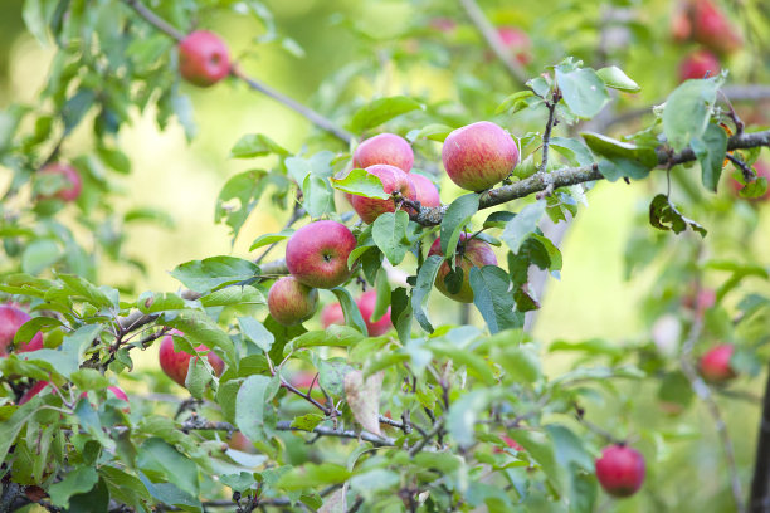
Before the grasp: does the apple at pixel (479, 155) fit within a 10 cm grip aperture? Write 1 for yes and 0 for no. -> 1
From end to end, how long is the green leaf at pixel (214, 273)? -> approx. 8.0 cm
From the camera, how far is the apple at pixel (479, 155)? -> approx. 99.0 cm
